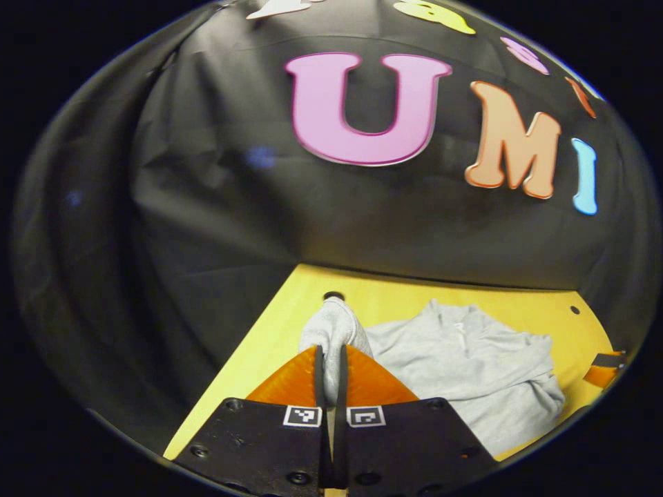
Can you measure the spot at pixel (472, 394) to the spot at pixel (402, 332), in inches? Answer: roughly 8 in
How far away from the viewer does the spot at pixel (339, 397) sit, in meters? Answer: roughly 0.07 m
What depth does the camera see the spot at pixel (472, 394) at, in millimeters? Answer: roughly 218 mm
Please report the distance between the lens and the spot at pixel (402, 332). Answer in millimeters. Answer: roughly 388 mm
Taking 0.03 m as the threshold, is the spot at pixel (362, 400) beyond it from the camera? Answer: yes
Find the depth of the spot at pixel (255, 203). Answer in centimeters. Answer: roughly 48 cm
